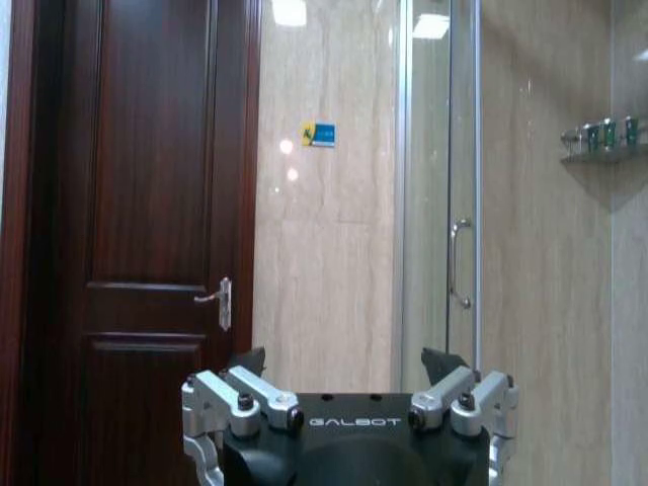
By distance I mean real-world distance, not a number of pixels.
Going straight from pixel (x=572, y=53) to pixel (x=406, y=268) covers 1.0m.
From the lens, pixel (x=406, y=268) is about 1.2m away.
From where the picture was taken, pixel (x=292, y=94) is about 1.2m away.
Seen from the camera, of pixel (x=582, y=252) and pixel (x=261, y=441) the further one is pixel (x=582, y=252).
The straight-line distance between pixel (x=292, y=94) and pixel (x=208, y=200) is 0.4m.
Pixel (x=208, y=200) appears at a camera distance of 1.2m.
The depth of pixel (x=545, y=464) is 1.2m.
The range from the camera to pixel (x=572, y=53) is 1.3m.
